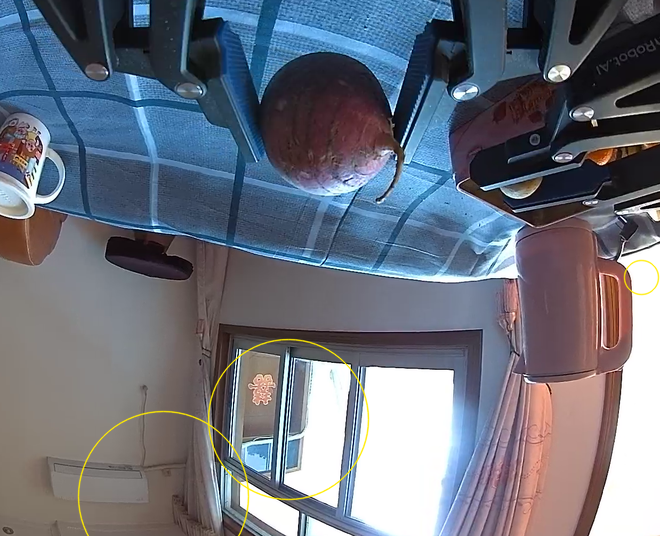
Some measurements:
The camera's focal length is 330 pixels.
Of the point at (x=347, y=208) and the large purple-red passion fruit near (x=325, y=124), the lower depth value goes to the large purple-red passion fruit near (x=325, y=124).
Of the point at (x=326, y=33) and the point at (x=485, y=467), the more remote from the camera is the point at (x=485, y=467).
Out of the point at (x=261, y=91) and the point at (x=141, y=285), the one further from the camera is the point at (x=141, y=285).
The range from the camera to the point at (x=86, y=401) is 171.4 cm.
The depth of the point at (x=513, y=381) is 90.1 cm.
